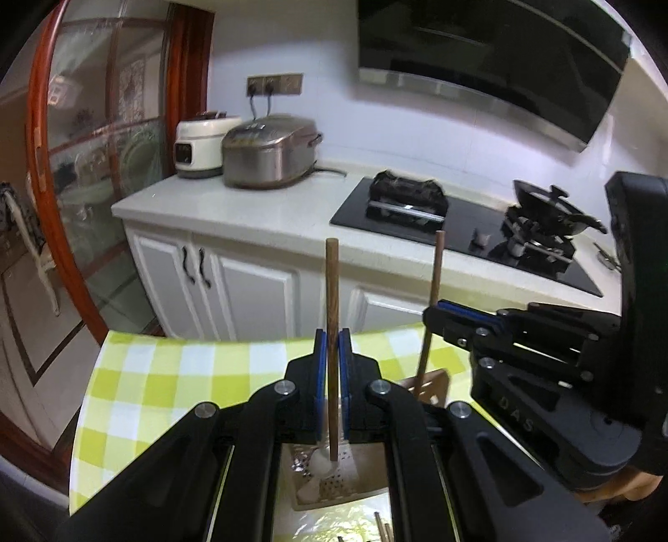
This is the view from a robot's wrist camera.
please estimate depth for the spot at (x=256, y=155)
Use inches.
25.0 in.

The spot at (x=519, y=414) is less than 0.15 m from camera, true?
Yes.

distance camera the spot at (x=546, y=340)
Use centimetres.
10.6 cm.

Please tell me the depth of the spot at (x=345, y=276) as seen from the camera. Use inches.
21.5 in.

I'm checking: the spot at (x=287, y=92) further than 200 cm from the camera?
No.

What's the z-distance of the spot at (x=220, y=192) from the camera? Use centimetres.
69.4 cm.

